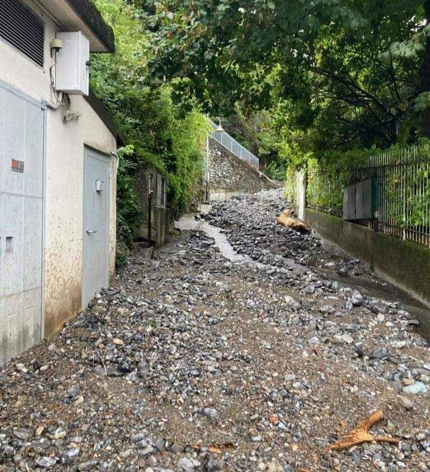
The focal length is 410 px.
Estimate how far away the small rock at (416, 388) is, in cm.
372.9
